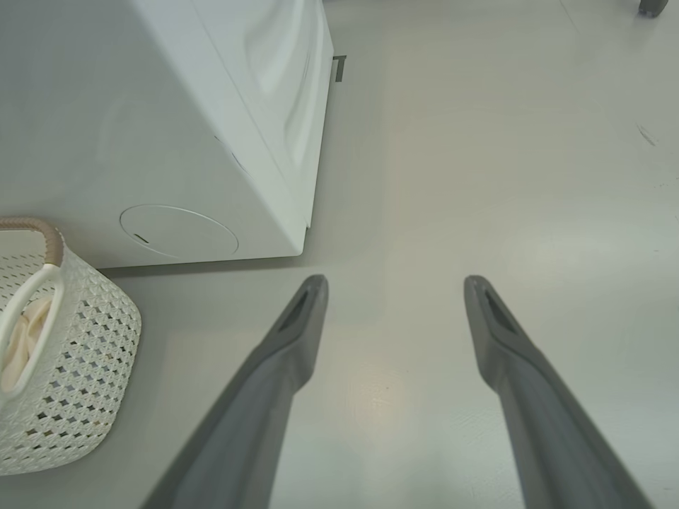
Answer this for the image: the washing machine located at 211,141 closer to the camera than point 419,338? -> yes
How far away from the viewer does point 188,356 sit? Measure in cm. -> around 41.1 centimetres
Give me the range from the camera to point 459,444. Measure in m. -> around 0.294 metres
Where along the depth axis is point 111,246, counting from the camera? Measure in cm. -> around 41.2 centimetres
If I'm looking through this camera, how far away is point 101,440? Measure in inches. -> around 14.2 inches
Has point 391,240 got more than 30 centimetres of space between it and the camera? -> yes
